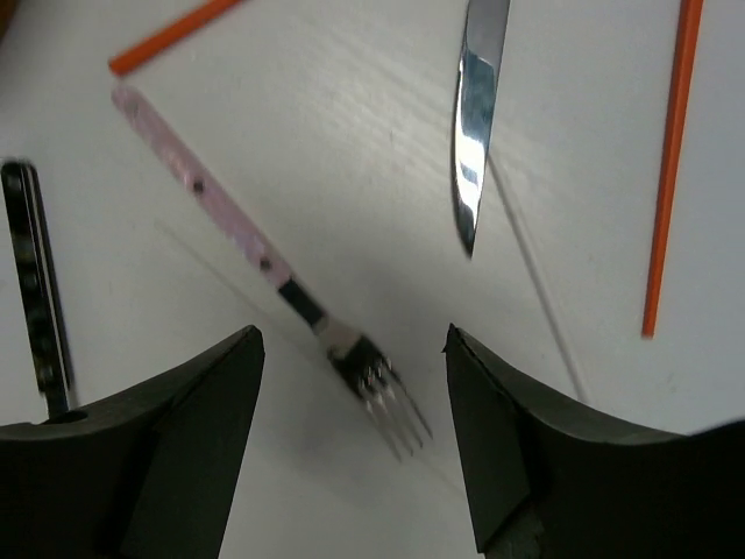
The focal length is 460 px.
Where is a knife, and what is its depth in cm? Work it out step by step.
Position in the image: (477, 115)
Edge pixels: (453, 123), (491, 129)
Size in the image = √((491 − 453)² + (129 − 123)²) = 38 px
True size ≈ 1.7 cm
Distance from the camera = focal length × true size / size in the image = 460 × 1.7 / 38 = 20.6 cm
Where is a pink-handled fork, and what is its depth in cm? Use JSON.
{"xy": [268, 262], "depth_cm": 21.8}
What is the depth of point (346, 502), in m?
0.242
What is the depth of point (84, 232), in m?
0.222
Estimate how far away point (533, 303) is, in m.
0.219
